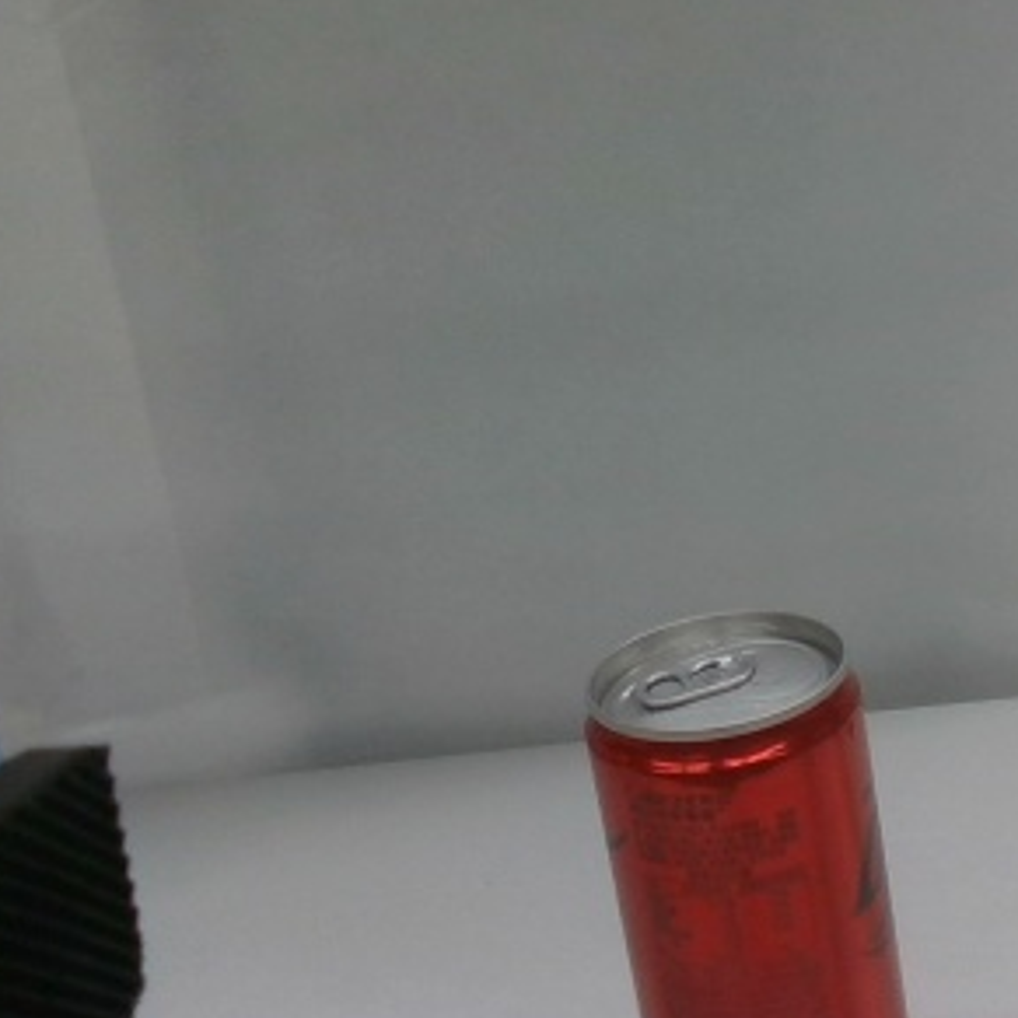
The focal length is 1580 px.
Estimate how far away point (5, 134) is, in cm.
56.5
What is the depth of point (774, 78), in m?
0.550
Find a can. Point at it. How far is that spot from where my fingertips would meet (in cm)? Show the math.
Where the fingertips would meet: pixel (804, 861), depth ≈ 11.9 cm
Can: pixel (746, 841), depth ≈ 29.1 cm
Ahead = object depth - fingertip depth = 29.1 - 11.9 = 17.2 cm
Right of the fingertips ≈ 0.0 cm
Down from the fingertips ≈ 4.3 cm
Distance = sqrt(ahead^2 + right^2 + down^2) = sqrt(17.2^2 + 0.0^2 + 4.3^2) = 17.7 cm
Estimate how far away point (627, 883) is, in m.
0.309
